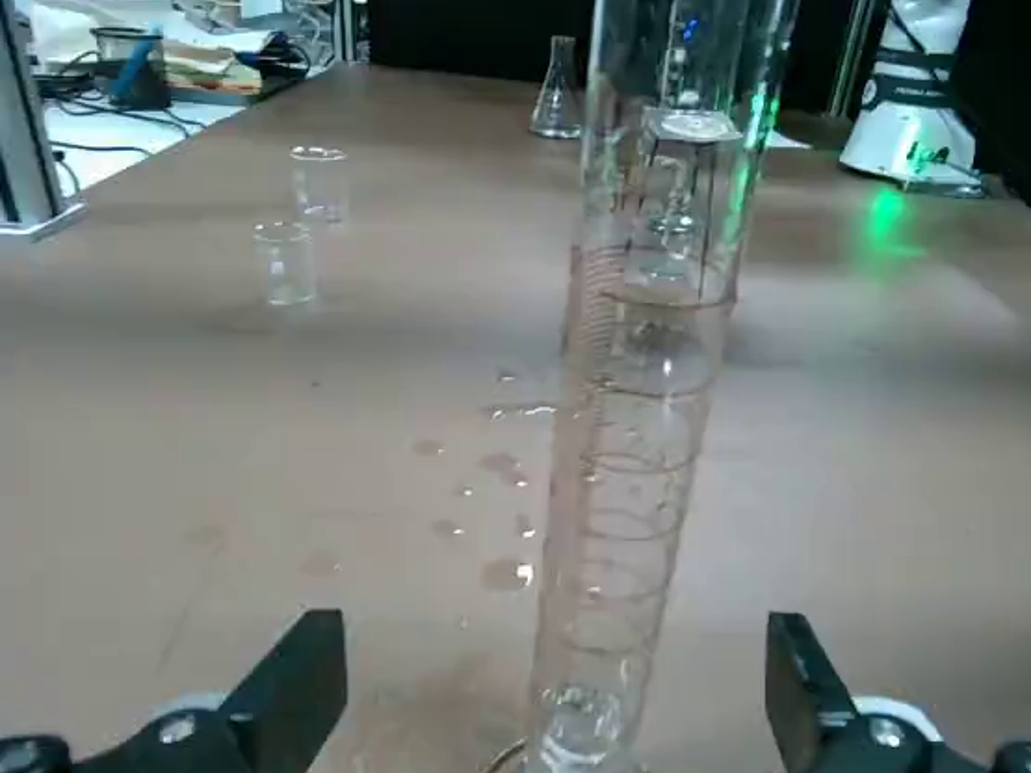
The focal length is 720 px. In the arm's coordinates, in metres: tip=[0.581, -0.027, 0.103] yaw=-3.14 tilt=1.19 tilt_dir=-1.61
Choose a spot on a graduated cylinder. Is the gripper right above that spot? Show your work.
Graduated cylinder: pixel (632, 435)
Where the gripper would land: (547, 771)
Offset right in the image ≈ 0.011 m
Offset up in the image ≈ 0.006 m
Image right, in the arm's axes = (cos(yaw), sin(yaw)) = (cos(-3.14), sin(-3.14)) = (-1.000, -0.002)
Image up, in the arm's axes = (-sin(yaw), cos(yaw)) = (0.002, -1.000)
Move = offset right × image right + offset up × image up = 0.011 × (-1.000, -0.002) + 0.006 × (0.002, -1.000) = (-0.011, -0.006) m
Target = tip + move = (0.581, -0.027) + (-0.011, -0.006) = (0.570, -0.033) m
Length of the move = √((-0.011)² + (-0.006)²) = 0.013 m
Lined up (within 0.02 m)? 0.013 < 0.02, so yes
